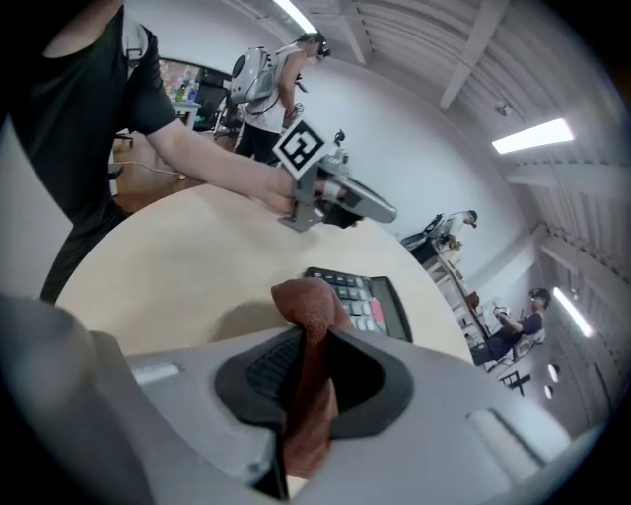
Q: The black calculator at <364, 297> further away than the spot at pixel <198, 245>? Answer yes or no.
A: yes
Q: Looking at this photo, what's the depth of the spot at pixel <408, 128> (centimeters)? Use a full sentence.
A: The spot at pixel <408, 128> is at a depth of 196.4 centimeters.
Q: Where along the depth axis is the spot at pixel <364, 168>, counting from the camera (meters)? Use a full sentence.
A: The spot at pixel <364, 168> is at a depth of 2.642 meters.
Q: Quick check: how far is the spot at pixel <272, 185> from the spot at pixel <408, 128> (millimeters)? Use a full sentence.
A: The spot at pixel <408, 128> lies at a distance from the spot at pixel <272, 185> of about 3267 millimeters.
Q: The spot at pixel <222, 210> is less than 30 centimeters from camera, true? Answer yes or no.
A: yes
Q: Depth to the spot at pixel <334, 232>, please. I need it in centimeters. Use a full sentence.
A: Relative to the camera, the spot at pixel <334, 232> sits at a depth of 34.2 centimeters.
